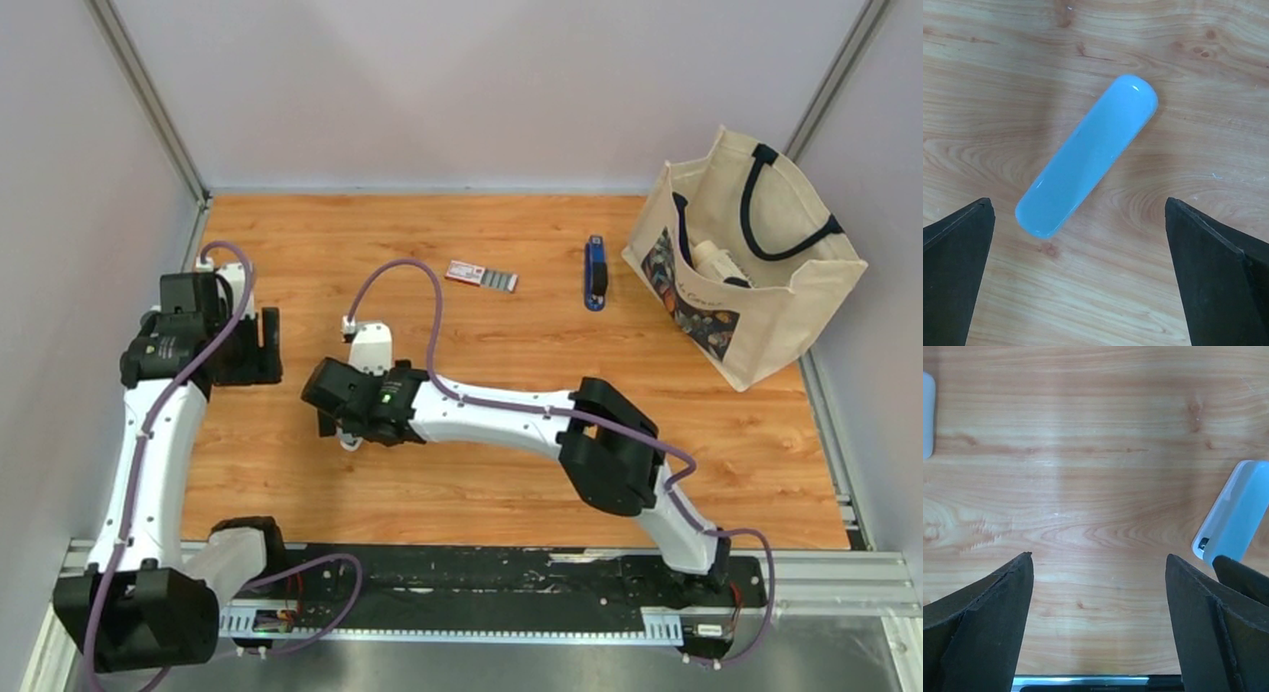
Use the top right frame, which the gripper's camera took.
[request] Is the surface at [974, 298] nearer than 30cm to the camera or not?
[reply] yes
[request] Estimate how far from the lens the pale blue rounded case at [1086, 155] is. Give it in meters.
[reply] 0.165m
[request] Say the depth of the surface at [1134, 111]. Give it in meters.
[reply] 0.162m
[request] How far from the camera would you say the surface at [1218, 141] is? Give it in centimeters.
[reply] 19.5cm
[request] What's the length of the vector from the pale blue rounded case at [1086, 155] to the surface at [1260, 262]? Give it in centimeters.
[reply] 10.4cm
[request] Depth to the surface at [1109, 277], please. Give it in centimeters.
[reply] 22.4cm
